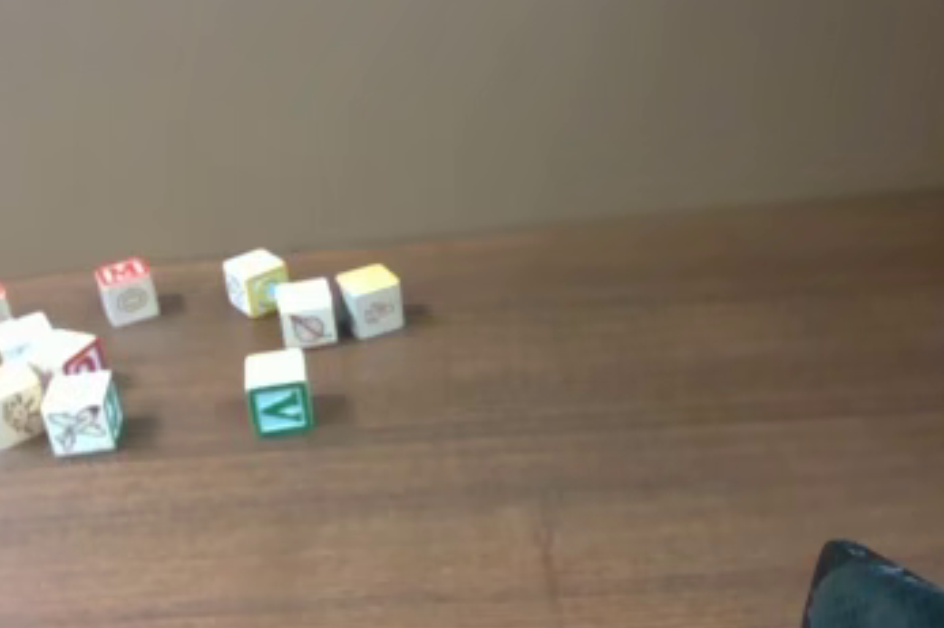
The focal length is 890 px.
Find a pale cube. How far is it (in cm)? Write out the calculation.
Position in the image: (82, 411)
Endpoints: (76, 376), (86, 452)
Apparent size = √((86 - 76)² + (452 - 376)²) = 77 px
Physical size ≈ 3.8 cm
Distance = focal length × physical size / apparent size = 890 × 3.8 / 77 = 43.9 cm
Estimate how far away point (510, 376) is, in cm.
46.9
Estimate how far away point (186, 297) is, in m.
0.592
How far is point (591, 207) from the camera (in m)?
0.642
